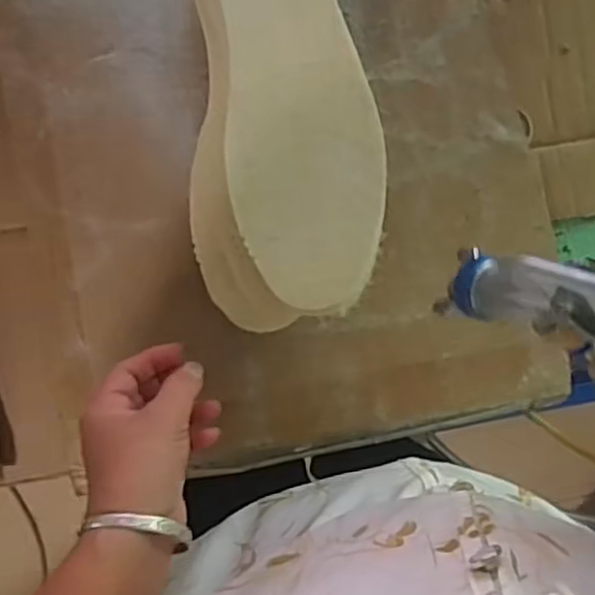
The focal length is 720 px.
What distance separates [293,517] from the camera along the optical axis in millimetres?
450

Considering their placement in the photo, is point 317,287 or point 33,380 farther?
point 33,380

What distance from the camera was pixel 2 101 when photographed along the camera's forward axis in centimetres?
53.7

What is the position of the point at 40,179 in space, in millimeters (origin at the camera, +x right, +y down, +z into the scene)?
(-188, -86, 540)

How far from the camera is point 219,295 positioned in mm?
501

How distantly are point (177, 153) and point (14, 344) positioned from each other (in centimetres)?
18.4

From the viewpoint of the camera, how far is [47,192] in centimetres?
54.0

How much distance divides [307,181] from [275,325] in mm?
110

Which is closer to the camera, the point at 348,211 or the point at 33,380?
the point at 348,211

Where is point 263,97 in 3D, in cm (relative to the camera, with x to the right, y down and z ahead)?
(-2.0, -12.1, 43.9)

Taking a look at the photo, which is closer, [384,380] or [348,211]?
[348,211]

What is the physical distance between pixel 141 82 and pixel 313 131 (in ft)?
0.52

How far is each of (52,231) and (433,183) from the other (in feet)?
0.93

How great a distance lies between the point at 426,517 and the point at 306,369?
0.801 ft

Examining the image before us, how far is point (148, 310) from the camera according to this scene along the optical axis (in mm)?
535

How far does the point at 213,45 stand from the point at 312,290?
17.0cm

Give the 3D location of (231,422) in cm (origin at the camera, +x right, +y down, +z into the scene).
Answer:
(-4.9, 9.3, 54.4)

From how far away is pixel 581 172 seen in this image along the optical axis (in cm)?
54.5

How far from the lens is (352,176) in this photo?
0.45 meters

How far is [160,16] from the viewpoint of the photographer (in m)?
0.53

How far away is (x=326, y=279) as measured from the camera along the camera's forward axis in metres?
0.45
